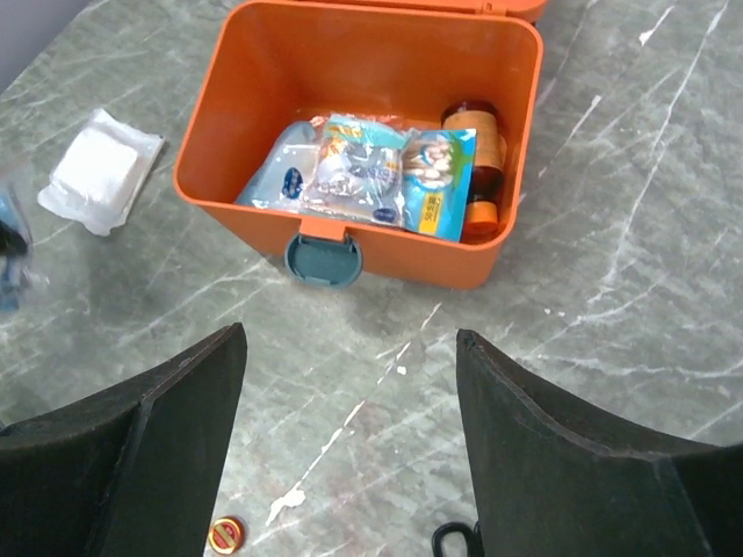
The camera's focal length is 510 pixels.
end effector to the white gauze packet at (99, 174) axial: 0.289 m
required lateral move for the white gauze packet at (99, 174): left
